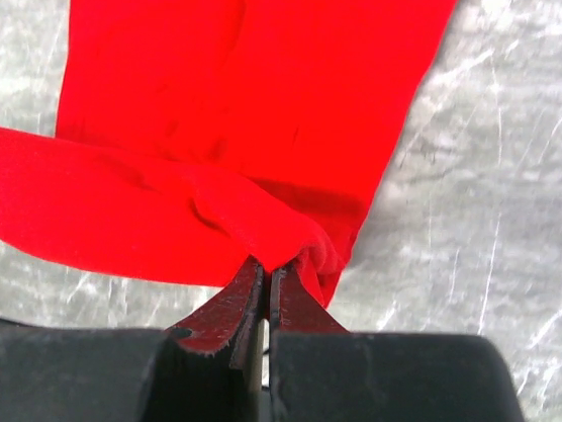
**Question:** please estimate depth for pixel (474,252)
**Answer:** Maybe 10.4 in.

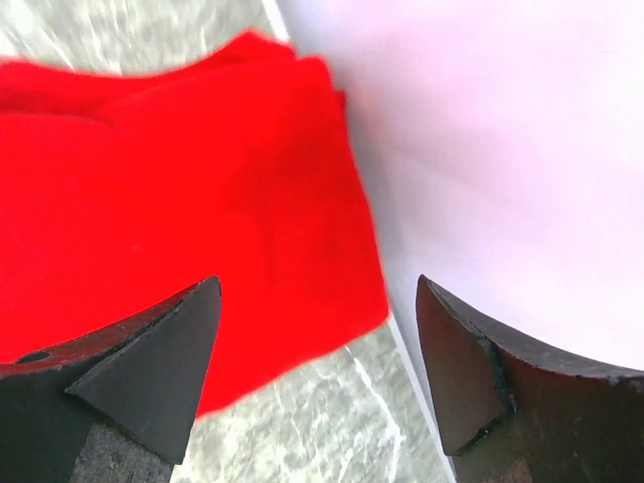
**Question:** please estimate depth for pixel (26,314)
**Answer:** Maybe 7.8 in.

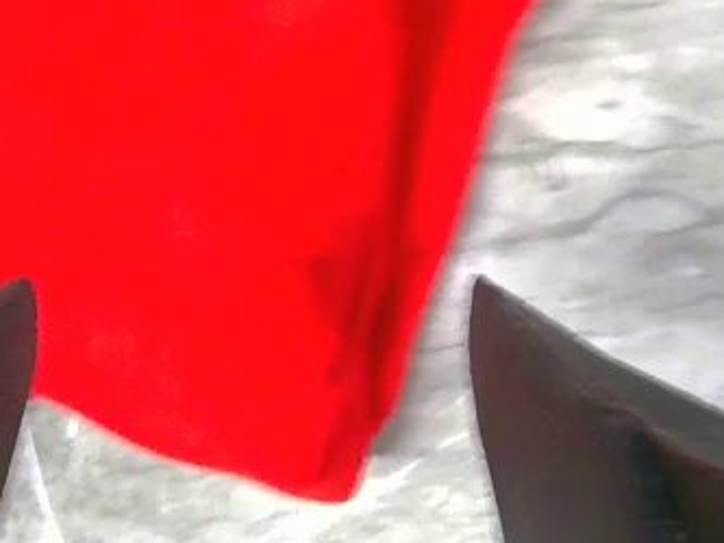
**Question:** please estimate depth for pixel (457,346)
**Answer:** Maybe 8.2 in.

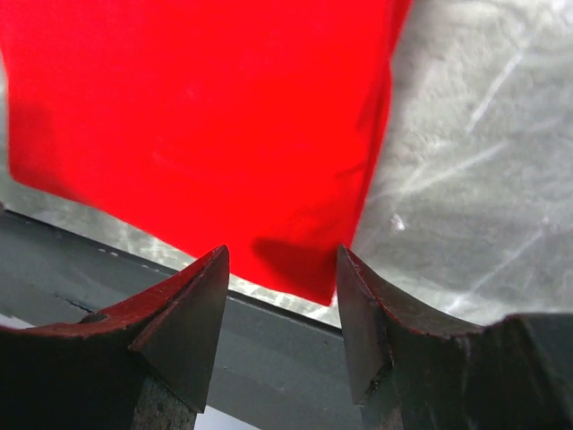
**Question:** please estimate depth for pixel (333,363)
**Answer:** Maybe 8.3 in.

